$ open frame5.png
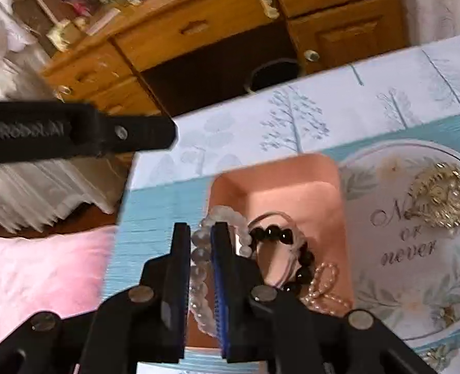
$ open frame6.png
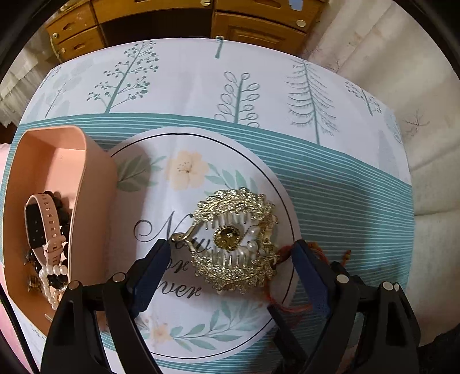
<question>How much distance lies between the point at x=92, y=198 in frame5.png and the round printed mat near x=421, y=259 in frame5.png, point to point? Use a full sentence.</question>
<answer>The direct distance between the point at x=92, y=198 in frame5.png and the round printed mat near x=421, y=259 in frame5.png works out to 1343 mm.</answer>
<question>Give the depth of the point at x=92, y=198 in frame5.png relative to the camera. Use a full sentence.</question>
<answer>The point at x=92, y=198 in frame5.png lies at roughly 1327 mm from the camera.</answer>
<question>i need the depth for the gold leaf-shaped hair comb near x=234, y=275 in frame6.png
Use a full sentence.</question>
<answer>The distance between the camera and the gold leaf-shaped hair comb near x=234, y=275 in frame6.png comes out to 112 mm.</answer>
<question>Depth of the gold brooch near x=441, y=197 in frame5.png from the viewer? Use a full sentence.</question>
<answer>In camera coordinates, the gold brooch near x=441, y=197 in frame5.png has a depth of 248 mm.</answer>
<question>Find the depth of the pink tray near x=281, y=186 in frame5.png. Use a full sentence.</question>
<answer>Looking through the camera, the pink tray near x=281, y=186 in frame5.png is about 335 mm away.</answer>
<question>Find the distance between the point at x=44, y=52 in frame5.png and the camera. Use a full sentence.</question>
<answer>From where the picture was taken, the point at x=44, y=52 in frame5.png is about 1028 mm away.</answer>
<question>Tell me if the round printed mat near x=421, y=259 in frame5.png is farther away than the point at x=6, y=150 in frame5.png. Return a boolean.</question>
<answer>True</answer>
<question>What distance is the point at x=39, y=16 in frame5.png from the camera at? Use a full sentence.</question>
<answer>The camera depth at the point at x=39, y=16 in frame5.png is 971 mm.</answer>
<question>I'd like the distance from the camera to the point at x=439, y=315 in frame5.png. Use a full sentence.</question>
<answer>Relative to the camera, the point at x=439, y=315 in frame5.png sits at a depth of 200 mm.</answer>
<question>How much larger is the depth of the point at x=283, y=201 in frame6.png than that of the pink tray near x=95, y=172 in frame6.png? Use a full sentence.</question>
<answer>Taking the pink tray near x=95, y=172 in frame6.png as the reference, the point at x=283, y=201 in frame6.png is farther away by 47 mm.</answer>
